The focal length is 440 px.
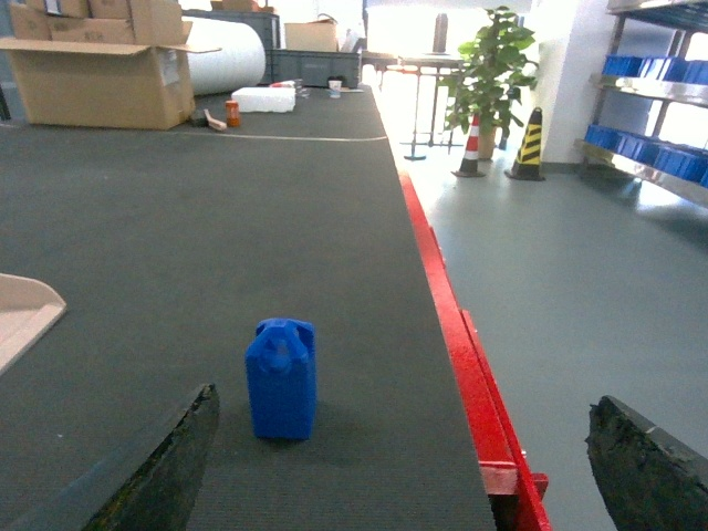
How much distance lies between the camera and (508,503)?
1.111ft

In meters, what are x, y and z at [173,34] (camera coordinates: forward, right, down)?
(1.489, -0.636, -0.811)

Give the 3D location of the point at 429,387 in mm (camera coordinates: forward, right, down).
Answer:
(420, 64, 107)

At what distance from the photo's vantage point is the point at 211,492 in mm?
316

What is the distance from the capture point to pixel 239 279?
606mm

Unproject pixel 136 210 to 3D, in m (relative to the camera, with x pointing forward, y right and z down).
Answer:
(0.831, -0.423, -0.120)

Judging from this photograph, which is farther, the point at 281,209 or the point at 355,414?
the point at 281,209

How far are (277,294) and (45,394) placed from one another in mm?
260

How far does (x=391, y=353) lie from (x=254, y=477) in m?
0.19

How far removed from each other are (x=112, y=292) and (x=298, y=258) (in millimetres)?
252

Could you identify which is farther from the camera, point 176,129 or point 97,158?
point 176,129

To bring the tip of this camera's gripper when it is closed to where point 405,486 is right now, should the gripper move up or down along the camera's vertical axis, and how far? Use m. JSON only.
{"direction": "down", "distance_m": 0.133}

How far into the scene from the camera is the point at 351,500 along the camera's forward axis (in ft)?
1.03

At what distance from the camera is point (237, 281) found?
0.60 m

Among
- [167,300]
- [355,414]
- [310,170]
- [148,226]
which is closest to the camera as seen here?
[355,414]

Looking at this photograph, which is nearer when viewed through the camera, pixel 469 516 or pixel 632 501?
pixel 632 501

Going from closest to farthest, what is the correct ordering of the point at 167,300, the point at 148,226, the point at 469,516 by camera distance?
the point at 469,516, the point at 167,300, the point at 148,226

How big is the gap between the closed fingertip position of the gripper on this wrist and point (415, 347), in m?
0.38

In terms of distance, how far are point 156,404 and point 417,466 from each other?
23.2 cm

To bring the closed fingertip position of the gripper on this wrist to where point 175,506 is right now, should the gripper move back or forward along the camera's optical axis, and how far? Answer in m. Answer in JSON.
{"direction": "back", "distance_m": 0.020}

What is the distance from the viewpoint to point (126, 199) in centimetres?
88.5

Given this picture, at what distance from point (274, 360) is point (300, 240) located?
1.424 ft

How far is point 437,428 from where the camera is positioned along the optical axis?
0.38 m

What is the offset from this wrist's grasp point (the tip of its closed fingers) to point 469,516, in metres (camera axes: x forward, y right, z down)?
(0.205, 0.066, 0.145)

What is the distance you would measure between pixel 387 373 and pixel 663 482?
36.8 centimetres

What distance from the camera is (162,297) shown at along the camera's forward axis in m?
0.56

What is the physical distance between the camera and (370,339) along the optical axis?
48.8 cm
